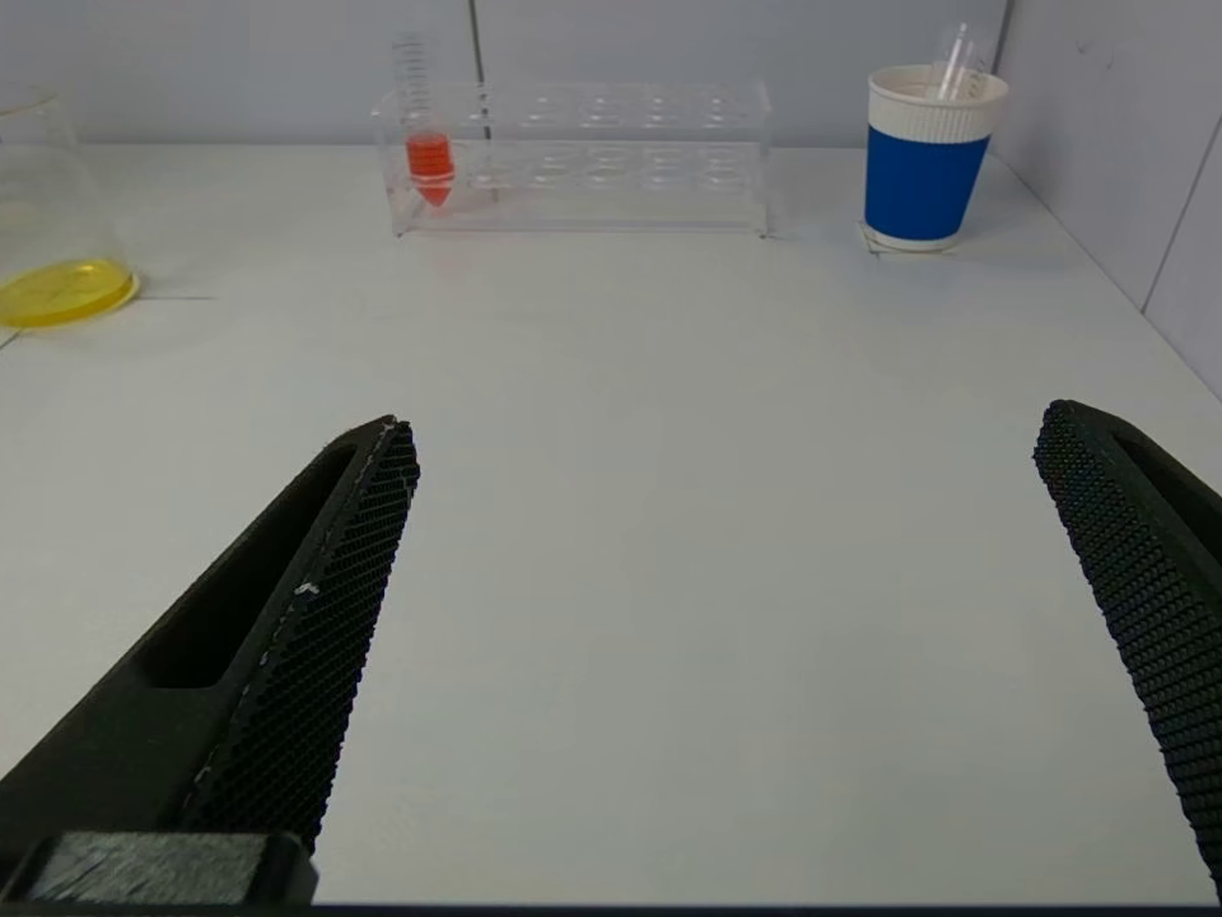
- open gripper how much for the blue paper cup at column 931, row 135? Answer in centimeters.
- Approximately 6.4 centimeters.
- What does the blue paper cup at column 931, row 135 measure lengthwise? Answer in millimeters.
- Approximately 111 millimeters.
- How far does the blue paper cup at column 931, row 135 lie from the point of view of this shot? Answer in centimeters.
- Approximately 45.2 centimeters.
